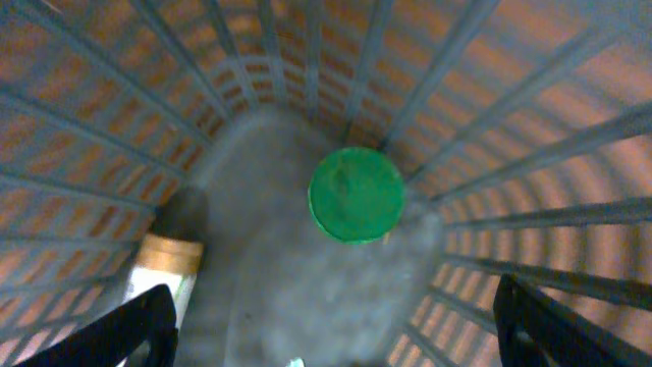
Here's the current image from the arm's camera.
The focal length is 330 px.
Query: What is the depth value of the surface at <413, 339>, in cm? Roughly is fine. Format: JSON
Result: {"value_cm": 25}
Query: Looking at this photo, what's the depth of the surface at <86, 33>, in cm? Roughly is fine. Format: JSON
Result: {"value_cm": 15}
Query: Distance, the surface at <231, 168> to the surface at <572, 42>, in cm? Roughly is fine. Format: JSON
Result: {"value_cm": 27}
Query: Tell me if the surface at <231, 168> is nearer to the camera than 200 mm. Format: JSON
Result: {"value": false}
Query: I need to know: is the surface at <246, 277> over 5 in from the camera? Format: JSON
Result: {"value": true}
